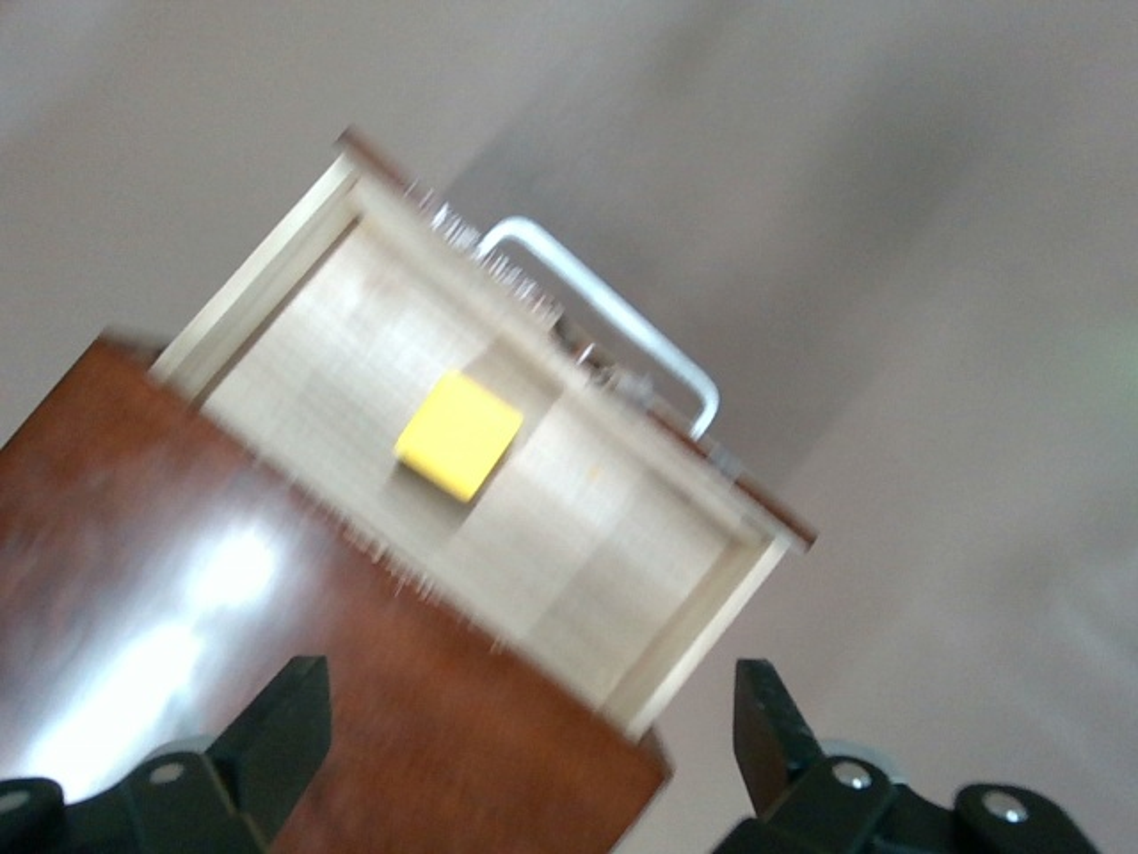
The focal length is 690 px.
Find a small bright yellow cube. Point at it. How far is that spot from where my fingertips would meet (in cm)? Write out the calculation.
Where the fingertips would meet: at (531, 695), depth ~ 16.4 cm
Small bright yellow cube: at (464, 426), depth ~ 38.1 cm
Ahead = object depth - fingertip depth = 38.1 - 16.4 = 21.7 cm
Right of the fingertips ~ -5.0 cm
Down from the fingertips ~ -6.7 cm
Total distance = sqrt(ahead**2 + right**2 + down**2) = sqrt(21.7**2 + (-5.0)**2 + (-6.7)**2) = 23.3 cm
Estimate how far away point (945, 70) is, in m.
0.56
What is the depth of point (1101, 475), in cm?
59.6
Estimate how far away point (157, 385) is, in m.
0.31
